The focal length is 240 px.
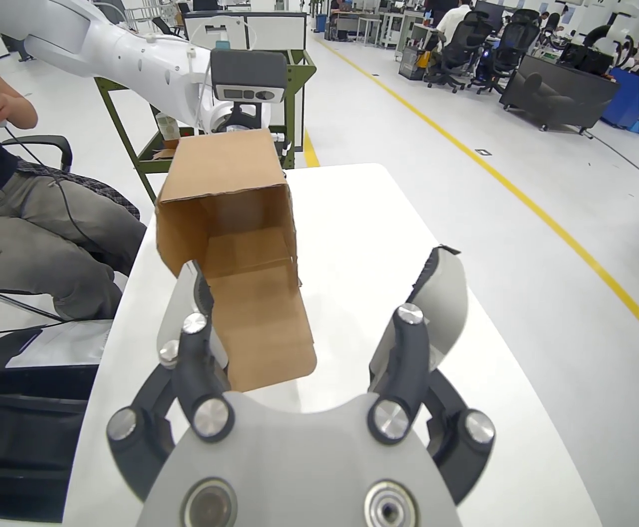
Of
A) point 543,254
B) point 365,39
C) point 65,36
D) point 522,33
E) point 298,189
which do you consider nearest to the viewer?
point 65,36

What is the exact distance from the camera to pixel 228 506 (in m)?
0.046

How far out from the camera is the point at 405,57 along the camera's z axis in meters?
3.276

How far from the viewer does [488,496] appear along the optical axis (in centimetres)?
22.9

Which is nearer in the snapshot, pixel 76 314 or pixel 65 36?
pixel 65 36

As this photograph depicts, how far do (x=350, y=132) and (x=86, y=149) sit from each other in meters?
2.158

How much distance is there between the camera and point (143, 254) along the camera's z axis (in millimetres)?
471

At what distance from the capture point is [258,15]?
1202 millimetres

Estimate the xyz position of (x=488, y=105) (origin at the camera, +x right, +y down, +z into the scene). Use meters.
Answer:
(2.248, -1.813, 2.739)

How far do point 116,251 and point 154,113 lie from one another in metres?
0.721

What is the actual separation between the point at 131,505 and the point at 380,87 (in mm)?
3819

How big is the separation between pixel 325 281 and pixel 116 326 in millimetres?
345

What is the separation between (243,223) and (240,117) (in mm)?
161

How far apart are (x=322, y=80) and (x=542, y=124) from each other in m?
2.662

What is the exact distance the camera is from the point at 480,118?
8.036 ft

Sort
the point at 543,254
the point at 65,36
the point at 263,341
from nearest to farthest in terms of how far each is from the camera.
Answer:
the point at 263,341 < the point at 65,36 < the point at 543,254

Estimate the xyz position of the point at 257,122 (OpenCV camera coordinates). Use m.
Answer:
(-0.065, -0.170, 0.310)

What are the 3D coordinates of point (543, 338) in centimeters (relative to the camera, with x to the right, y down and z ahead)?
(104.1, 37.3, 95.3)

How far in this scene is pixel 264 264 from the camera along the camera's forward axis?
21.4cm

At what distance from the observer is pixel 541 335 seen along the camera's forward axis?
960mm

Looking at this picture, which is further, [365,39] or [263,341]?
[365,39]

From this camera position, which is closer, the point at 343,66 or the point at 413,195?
the point at 413,195

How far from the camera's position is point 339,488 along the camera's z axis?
0.157ft
